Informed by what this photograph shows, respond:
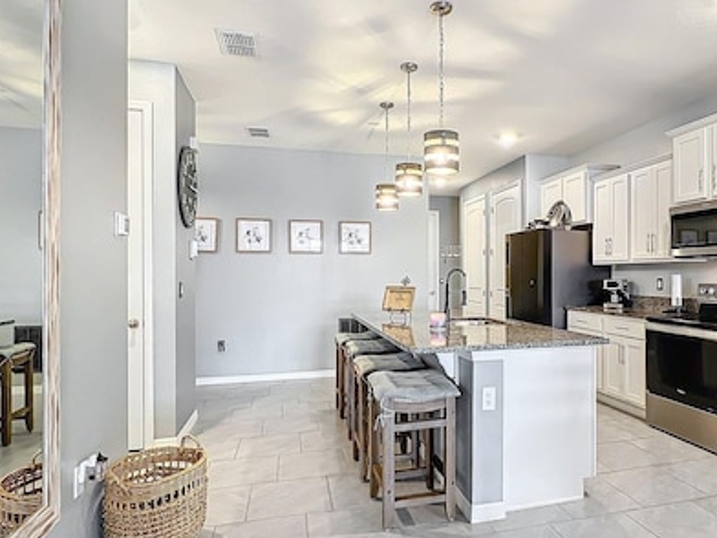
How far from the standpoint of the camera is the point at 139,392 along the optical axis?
3779mm

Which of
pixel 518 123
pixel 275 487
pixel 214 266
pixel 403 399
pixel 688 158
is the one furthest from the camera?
pixel 214 266

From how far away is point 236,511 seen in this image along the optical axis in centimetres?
274

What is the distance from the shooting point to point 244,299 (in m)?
6.11

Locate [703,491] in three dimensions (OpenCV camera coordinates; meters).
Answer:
(1.99, 1.28, 2.64)

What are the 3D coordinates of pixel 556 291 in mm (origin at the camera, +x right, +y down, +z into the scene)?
(2100, 243, 5053)

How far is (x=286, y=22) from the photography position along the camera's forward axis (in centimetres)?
310

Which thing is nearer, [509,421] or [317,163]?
[509,421]

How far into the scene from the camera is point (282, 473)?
3231mm

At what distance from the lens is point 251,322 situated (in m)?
6.09

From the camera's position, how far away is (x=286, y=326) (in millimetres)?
6153

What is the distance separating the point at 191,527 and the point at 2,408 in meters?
1.03

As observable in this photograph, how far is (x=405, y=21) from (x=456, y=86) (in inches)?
44.7

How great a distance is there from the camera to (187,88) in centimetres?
424

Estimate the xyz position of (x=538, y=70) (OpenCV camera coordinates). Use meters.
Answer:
(1.34, -1.45, 3.58)

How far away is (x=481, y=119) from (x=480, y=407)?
10.6 feet

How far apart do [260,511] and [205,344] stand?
11.5 feet

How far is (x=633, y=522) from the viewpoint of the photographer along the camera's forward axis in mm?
2355

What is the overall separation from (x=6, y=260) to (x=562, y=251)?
4703 mm

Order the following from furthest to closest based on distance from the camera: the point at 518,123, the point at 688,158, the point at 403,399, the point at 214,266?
1. the point at 214,266
2. the point at 518,123
3. the point at 688,158
4. the point at 403,399

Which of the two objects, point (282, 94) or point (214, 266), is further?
point (214, 266)

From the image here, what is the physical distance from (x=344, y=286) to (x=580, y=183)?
3011mm
